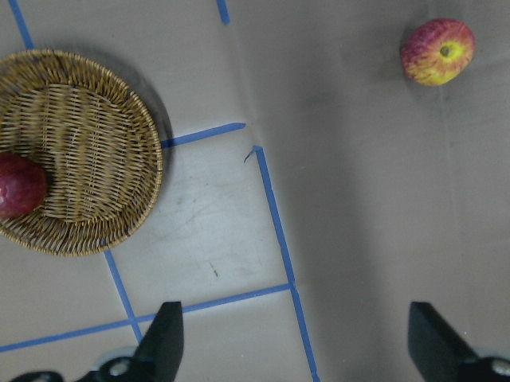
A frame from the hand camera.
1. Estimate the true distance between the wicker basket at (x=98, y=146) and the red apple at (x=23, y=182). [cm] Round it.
9 centimetres
